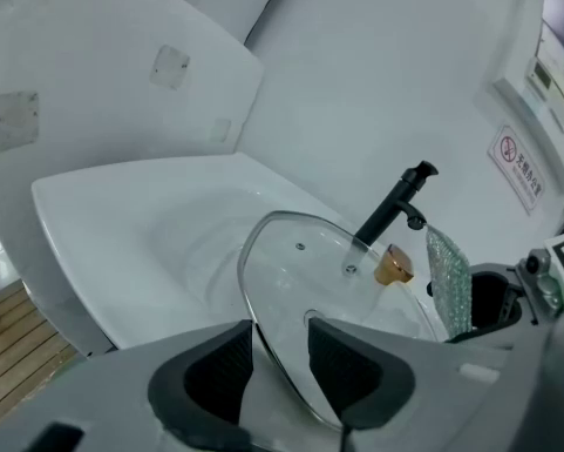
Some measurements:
checking depth order, the point at (190, 196) or the point at (238, 149) nearer the camera? Return JSON. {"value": "point at (190, 196)"}
Can you tell how far the point at (291, 187) is from the camera? Use meters. Return JSON. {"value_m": 0.395}
what's the gap in depth from the point at (133, 149) to the point at (294, 188)
Use meters. Return JSON. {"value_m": 0.190}
Tell me how far into the scene the point at (263, 78) sits, measured from the camera. Use meters. Return JSON. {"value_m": 0.375}
Please report the distance between the lens and the point at (420, 169). Use meters. Return JSON. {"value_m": 0.254}
I want to know how far the point at (420, 169) is from the point at (263, 78). Use meters. Return JSON. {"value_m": 0.411}
